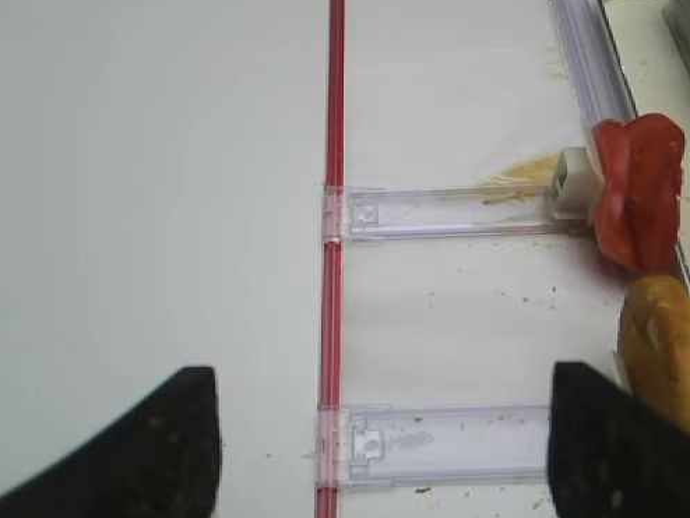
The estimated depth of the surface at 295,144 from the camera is 407 mm.
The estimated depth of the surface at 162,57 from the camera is 449 mm.
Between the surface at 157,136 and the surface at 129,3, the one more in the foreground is the surface at 157,136.
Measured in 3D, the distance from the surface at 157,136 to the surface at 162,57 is 67 mm.
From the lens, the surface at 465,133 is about 407 mm away.
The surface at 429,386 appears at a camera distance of 326 mm.
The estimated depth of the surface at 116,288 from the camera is 360 mm.
